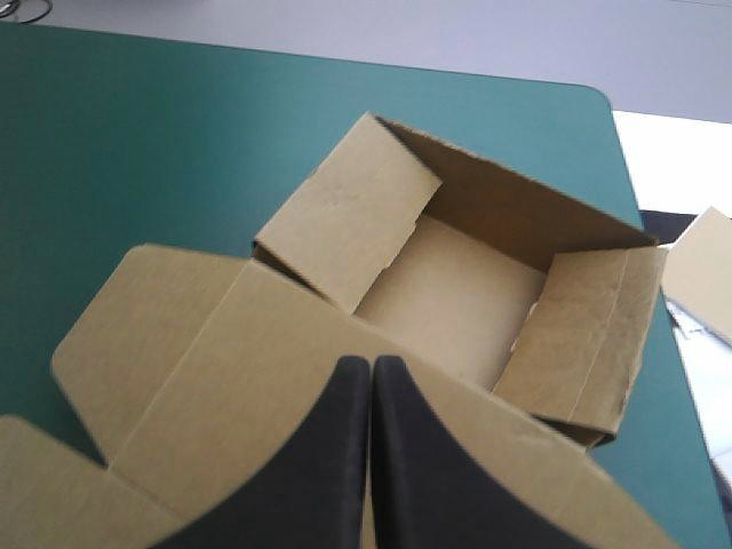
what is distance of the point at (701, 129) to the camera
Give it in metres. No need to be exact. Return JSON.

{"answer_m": 0.78}

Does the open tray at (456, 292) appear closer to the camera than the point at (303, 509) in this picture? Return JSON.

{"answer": false}

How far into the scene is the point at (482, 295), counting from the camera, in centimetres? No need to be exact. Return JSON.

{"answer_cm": 54}

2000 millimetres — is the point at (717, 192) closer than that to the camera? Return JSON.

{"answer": true}

